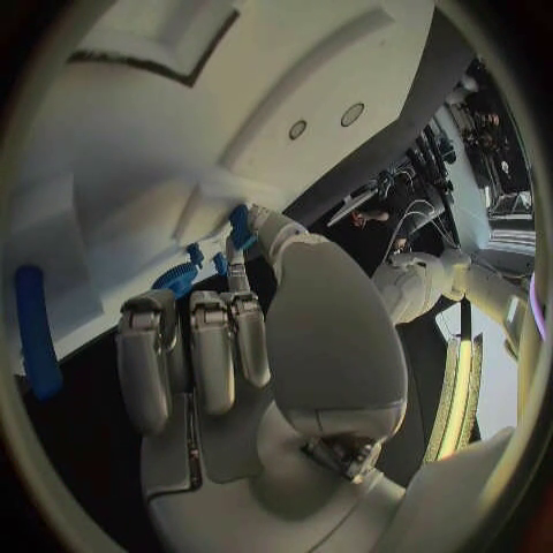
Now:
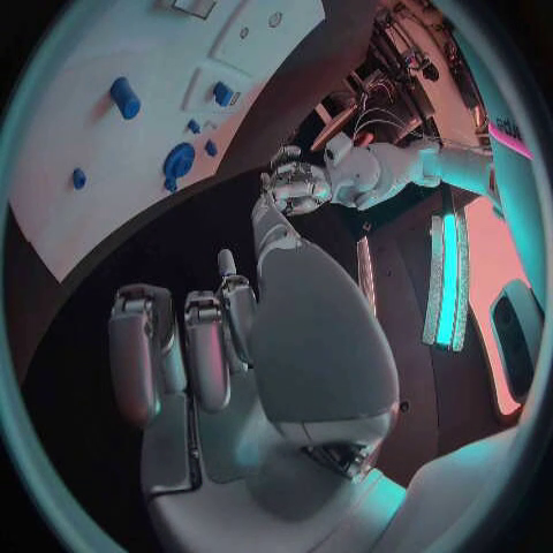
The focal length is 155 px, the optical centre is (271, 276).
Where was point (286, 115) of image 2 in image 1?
[315, 211]
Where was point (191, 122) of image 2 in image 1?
[191, 246]
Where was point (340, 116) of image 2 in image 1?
[360, 198]
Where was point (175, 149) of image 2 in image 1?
[168, 273]
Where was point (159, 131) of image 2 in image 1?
[138, 267]
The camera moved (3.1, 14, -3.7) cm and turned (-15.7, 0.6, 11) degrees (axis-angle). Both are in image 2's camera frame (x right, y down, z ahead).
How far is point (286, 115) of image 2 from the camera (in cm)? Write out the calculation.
Match in image 1: (315, 211)
Lens distortion: too large to triangulate
Depth by eye ≈ 39.2 cm
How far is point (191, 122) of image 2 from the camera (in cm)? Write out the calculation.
Match in image 1: (191, 246)
Lens distortion: too large to triangulate
Depth by eye ≈ 17.1 cm
